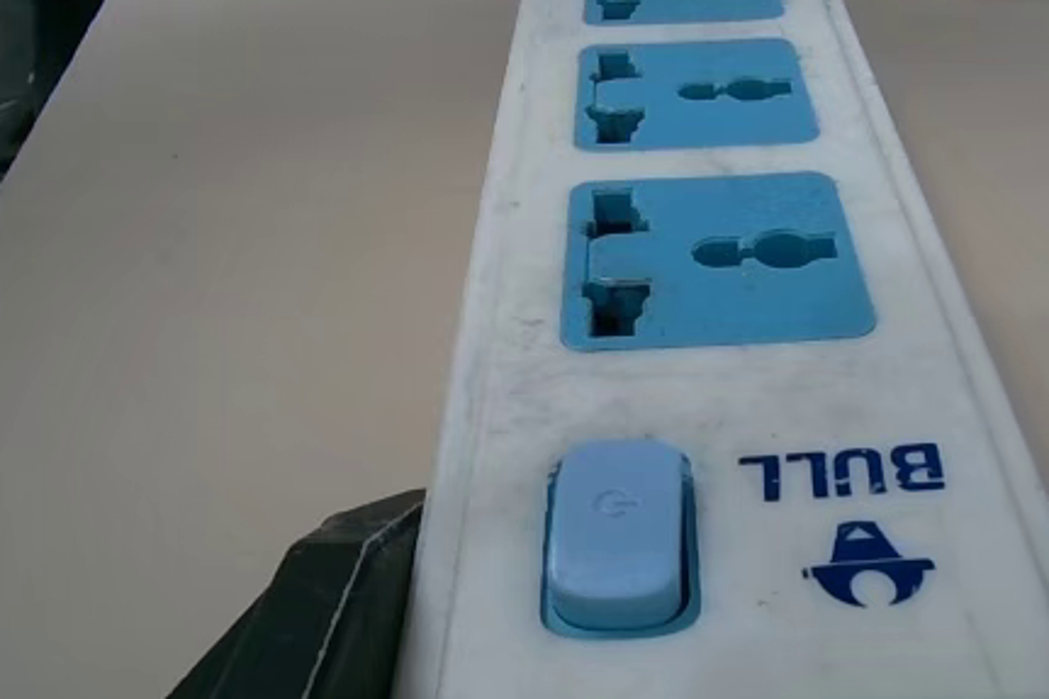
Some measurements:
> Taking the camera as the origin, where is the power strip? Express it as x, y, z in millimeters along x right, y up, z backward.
(8, -14, -72)
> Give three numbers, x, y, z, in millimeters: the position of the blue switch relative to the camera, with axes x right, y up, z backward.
(-2, -7, -76)
